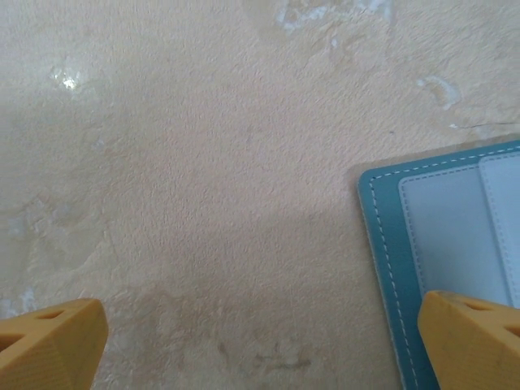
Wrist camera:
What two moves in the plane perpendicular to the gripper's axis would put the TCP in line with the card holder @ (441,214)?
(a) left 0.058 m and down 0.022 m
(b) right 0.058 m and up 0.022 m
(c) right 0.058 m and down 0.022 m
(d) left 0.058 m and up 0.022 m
(b)
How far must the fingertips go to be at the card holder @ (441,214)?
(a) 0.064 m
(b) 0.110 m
(a)
